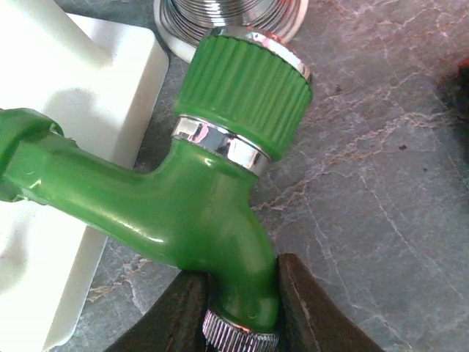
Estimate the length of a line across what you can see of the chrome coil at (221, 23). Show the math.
Real size ≈ 5.5 cm
Edges: (161, 23), (294, 23)
Apparent size = 294 - 161 = 133 px
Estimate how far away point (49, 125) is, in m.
0.082
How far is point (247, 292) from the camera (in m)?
0.075
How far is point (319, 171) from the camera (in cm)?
10.2
